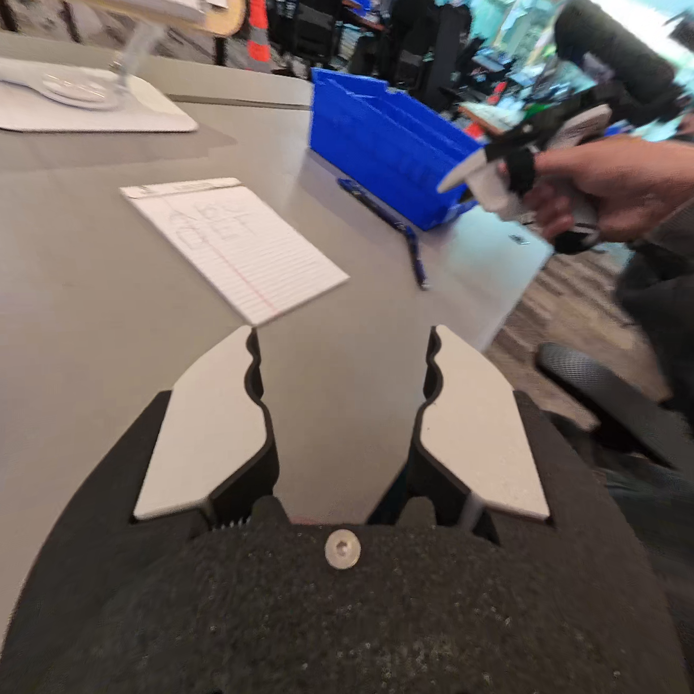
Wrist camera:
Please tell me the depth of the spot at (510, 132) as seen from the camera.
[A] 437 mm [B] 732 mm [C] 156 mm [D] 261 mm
[D]
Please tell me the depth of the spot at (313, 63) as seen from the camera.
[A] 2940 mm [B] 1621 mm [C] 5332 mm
[A]
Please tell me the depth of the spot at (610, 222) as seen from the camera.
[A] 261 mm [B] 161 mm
[A]
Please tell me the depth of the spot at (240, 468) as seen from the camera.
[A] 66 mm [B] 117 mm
[A]
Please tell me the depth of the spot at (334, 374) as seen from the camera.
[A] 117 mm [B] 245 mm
[B]
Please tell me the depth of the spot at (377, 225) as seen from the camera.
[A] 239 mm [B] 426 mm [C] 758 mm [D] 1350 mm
[B]
